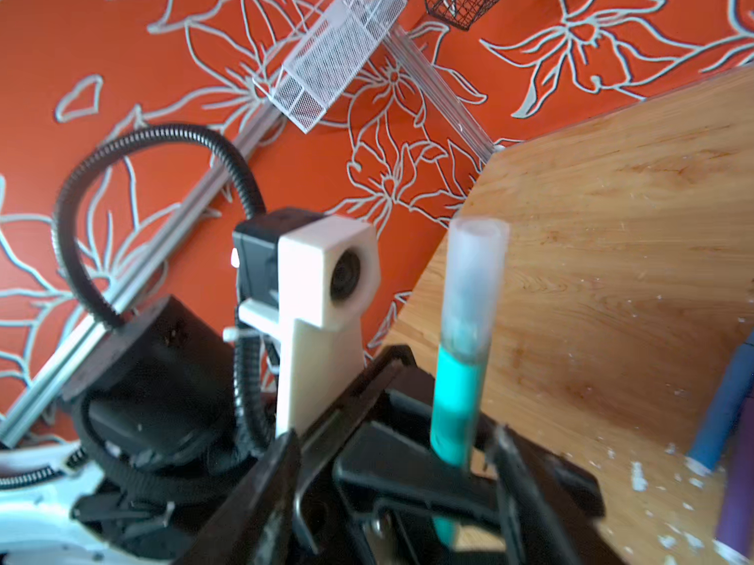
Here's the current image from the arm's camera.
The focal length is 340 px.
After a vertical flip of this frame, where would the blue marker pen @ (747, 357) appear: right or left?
right

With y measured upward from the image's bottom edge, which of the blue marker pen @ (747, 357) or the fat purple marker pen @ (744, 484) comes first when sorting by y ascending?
the fat purple marker pen

